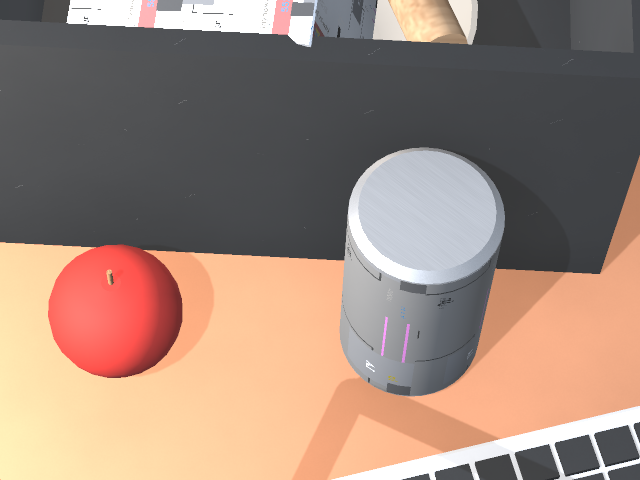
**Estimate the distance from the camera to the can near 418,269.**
Around 75.9 centimeters.

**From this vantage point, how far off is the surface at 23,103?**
Around 78.8 centimeters.

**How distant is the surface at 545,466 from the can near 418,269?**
Around 13.0 centimeters.

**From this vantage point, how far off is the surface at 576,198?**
Around 83.6 centimeters.

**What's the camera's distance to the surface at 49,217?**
Around 87.5 centimeters.

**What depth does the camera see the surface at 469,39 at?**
Around 91.2 centimeters.

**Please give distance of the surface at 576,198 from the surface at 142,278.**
Around 19.9 centimeters.

